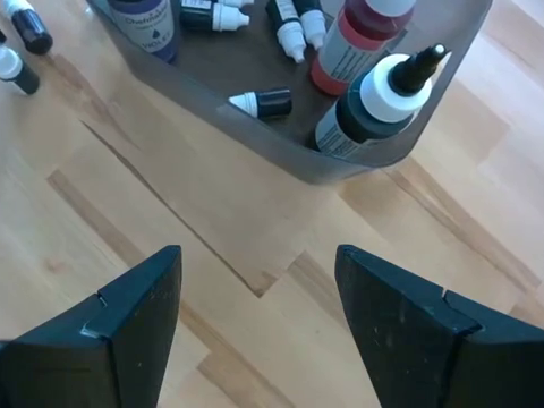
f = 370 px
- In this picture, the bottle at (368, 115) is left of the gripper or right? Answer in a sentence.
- Aligning the TCP with the bottle at (368, 115) requires a shift to the right.
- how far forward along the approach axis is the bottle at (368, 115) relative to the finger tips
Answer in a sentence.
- Only counting the approach direction, the bottle at (368, 115) is forward of the fingertip plane by 8.4 centimeters.
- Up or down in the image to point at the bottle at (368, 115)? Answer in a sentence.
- In the camera picture, the vertical way to aim at the bottle at (368, 115) is up.
